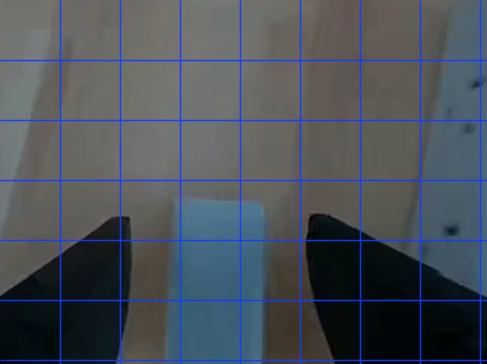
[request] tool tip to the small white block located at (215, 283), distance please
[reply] ~1.1 cm
